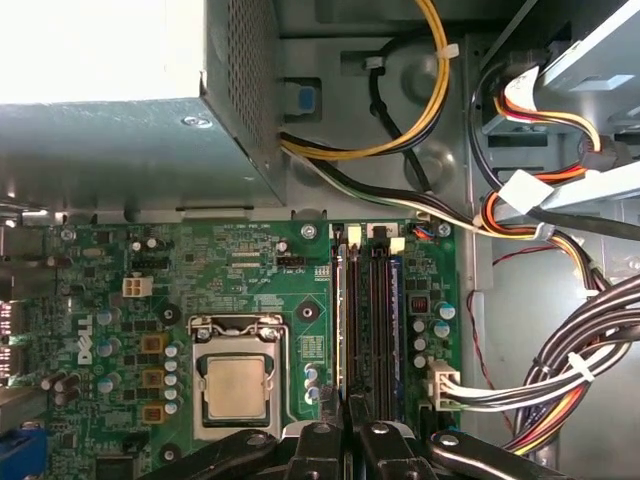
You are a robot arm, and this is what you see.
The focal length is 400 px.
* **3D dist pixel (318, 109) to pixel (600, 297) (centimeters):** 16.8
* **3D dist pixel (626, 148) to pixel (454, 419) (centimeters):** 14.5
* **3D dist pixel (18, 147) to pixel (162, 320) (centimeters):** 12.8
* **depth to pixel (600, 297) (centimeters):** 15.9
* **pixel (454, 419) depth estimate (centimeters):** 20.3
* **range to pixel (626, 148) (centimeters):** 14.5
